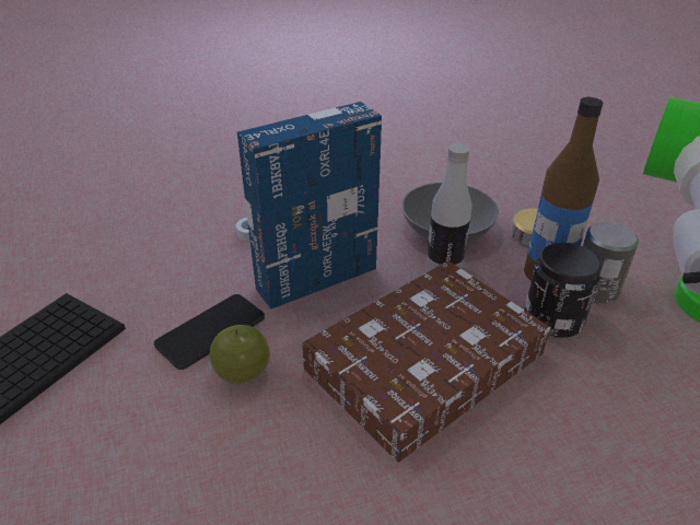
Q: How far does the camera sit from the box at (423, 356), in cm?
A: roughly 80.1 centimeters
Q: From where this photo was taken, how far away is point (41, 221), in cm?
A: roughly 113.7 centimeters
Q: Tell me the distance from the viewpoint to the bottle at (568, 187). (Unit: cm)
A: roughly 88.1 centimeters
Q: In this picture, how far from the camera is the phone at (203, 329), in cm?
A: roughly 90.3 centimeters
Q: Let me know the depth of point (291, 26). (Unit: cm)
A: roughly 204.1 centimeters
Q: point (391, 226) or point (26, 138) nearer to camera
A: point (391, 226)
